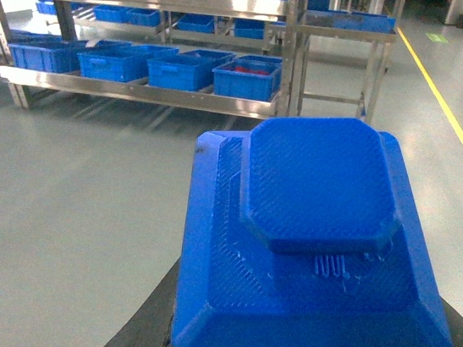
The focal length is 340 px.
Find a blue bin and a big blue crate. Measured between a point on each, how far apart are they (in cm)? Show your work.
Blue bin: at (305, 265), depth ≈ 6.3 cm
Big blue crate: at (232, 83), depth ≈ 199.3 cm
Offset in the image plane ≈ 58.1 cm
Depth offset = 199.3 − 6.3 = 193.0 cm
Total distance = √(offset in the image plane² + depth offset²) = √(58.1² + 193.0²) = 201.6 cm
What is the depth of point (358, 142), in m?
0.069
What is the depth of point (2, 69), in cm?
222.6
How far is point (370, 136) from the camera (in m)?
0.071
